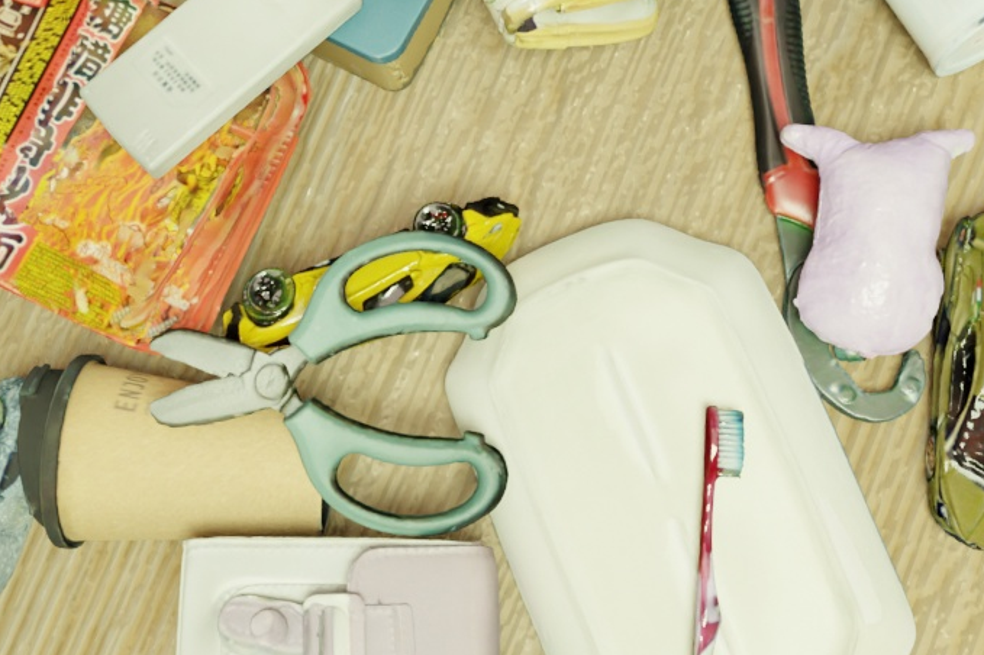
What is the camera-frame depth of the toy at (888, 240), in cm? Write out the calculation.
Opposite edges: (876, 143), (876, 357)
Real size across the view ≈ 9.6 cm
Size in pixels = 357 - 143 = 214 px
Focal length ≈ 1330 px
Depth = focal length × real size / size in pixels = 1330 × 9.6 / 214 = 59.7 cm
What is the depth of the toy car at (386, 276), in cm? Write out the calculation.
Opposite edges: (219, 334), (519, 214)
Real size across the view ≈ 15.4 cm
Size in pixels = √((519 - 219)² + (334 - 214)²) = 323 px
Depth = focal length × real size / size in pixels = 1330 × 15.4 / 323 = 63.4 cm
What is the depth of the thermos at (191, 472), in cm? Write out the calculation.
Opposite edges: (15, 456), (294, 442)
Real size across the view ≈ 13.2 cm
Size in pixels = √((294 - 15)² + (456 - 442)²) = 279 px
Depth = focal length × real size / size in pixels = 1330 × 13.2 / 279 = 62.9 cm
